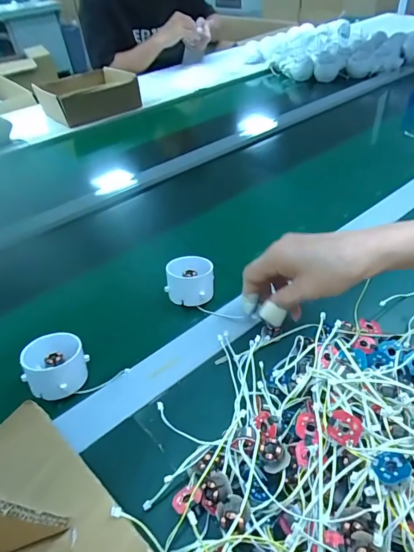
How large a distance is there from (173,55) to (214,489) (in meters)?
1.375

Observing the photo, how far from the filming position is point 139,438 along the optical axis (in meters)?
0.290

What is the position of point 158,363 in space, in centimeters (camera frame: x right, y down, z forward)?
(-4.4, 8.0, 33.8)

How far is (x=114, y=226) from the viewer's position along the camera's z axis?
65.9 centimetres

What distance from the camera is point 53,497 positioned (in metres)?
0.214

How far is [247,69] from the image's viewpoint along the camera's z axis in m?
1.190

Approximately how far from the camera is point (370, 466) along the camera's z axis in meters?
0.214

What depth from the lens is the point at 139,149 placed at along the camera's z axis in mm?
1180

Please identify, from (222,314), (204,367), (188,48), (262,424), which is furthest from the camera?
(188,48)

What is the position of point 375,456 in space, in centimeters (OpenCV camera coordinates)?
(9.9, 10.6, 21.6)

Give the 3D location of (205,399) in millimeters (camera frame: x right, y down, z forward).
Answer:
(-1, 108, 322)

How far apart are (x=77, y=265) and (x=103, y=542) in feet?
1.787

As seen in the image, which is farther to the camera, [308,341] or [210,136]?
[210,136]

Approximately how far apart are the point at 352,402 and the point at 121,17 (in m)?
1.398

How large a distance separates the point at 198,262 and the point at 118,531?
263mm

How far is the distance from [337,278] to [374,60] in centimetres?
96.3

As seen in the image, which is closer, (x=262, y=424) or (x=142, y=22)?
(x=262, y=424)

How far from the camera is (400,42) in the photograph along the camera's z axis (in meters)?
1.044

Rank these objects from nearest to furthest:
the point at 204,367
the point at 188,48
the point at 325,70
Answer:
1. the point at 204,367
2. the point at 325,70
3. the point at 188,48

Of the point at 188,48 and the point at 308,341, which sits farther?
the point at 188,48

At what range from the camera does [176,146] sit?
47.36 inches

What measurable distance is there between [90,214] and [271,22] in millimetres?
1664

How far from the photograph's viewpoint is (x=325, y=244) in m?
0.292
